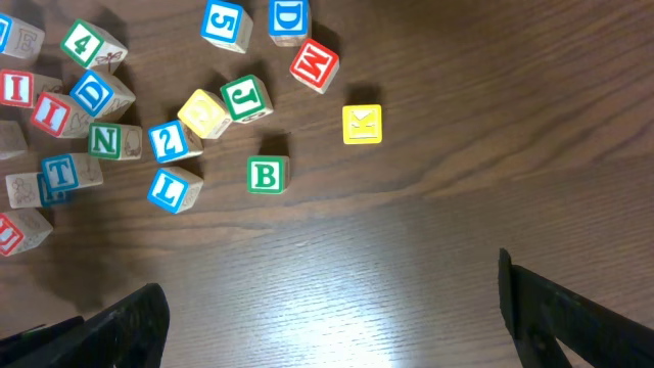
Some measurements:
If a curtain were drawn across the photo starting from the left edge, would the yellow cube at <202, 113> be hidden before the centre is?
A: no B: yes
B
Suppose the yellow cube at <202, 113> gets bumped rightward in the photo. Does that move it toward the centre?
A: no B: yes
B
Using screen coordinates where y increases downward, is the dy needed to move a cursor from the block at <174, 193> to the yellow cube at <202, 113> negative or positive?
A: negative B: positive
A
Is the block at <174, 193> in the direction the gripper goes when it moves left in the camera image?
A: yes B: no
A
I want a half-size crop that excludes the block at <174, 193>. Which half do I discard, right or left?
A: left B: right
A
